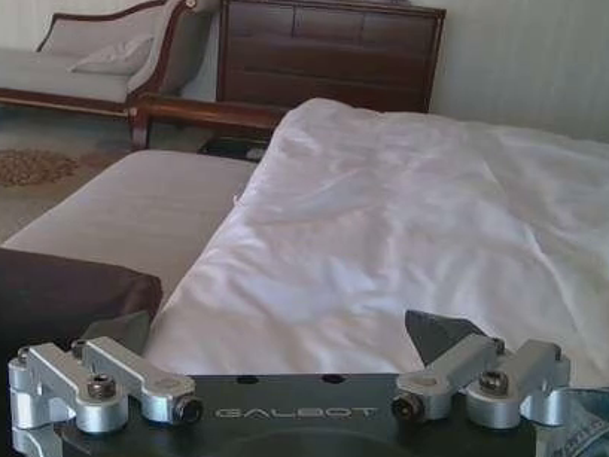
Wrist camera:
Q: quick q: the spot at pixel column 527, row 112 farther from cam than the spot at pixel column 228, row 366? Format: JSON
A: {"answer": true}
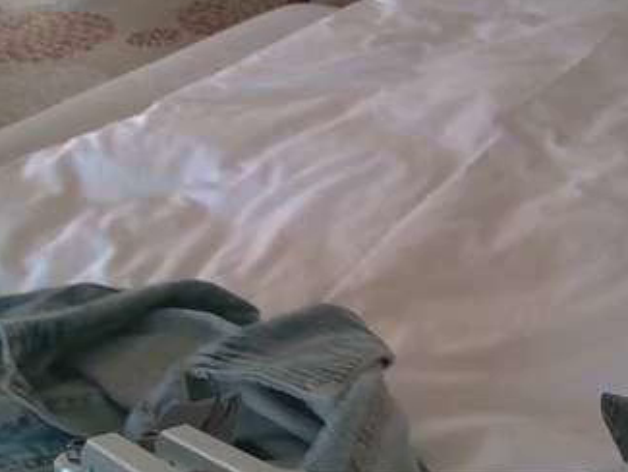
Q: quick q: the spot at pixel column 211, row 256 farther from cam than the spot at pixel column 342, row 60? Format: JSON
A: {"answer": false}
